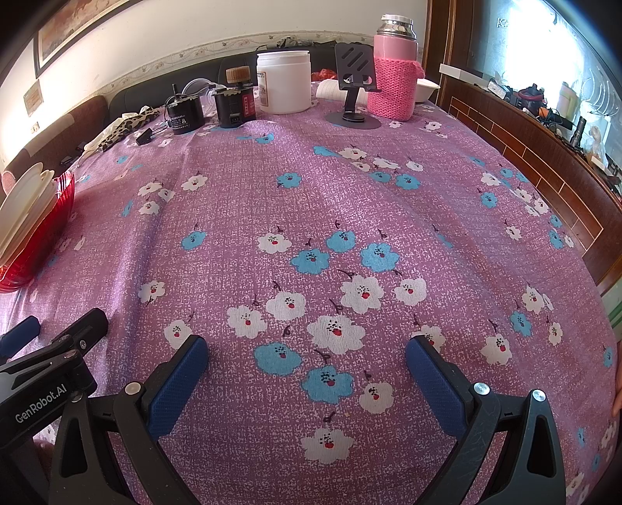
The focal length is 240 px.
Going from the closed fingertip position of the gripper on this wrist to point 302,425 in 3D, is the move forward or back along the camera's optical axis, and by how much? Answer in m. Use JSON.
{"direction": "back", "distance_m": 0.040}

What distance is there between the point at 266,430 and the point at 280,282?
0.08 meters

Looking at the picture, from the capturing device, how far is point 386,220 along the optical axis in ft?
0.49

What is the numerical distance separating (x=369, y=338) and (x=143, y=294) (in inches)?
5.50

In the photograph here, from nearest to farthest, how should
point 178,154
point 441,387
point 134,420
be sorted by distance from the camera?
1. point 134,420
2. point 441,387
3. point 178,154

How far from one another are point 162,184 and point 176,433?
213 mm

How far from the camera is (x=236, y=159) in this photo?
220 mm

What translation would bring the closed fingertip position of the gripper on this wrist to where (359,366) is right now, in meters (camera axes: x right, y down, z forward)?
(0.024, 0.011, -0.023)

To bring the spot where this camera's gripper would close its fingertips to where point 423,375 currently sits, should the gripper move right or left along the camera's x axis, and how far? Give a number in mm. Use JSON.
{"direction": "right", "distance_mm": 49}

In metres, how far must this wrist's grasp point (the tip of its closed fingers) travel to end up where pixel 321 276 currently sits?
0.03

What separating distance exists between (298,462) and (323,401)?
32mm

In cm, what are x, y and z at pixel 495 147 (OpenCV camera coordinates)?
(76.1, -49.0, 64.9)

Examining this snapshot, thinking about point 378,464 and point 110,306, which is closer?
point 378,464

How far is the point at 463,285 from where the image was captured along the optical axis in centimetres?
11.5

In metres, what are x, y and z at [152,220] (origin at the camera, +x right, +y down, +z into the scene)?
(-0.128, -0.040, 0.164)

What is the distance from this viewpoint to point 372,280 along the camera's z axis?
0.14m

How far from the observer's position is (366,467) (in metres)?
0.07

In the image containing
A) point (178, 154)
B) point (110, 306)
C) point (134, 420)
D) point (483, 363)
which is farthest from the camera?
point (178, 154)

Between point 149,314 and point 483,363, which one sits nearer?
point 483,363

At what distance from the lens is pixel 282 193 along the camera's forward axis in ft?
0.61

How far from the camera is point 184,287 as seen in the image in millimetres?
133

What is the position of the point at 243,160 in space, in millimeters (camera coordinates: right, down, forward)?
(-64, -109, 219)

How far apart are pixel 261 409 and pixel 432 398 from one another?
0.07m

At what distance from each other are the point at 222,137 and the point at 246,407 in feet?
0.97

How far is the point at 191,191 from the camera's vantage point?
0.630 feet

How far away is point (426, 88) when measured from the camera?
13.41 inches
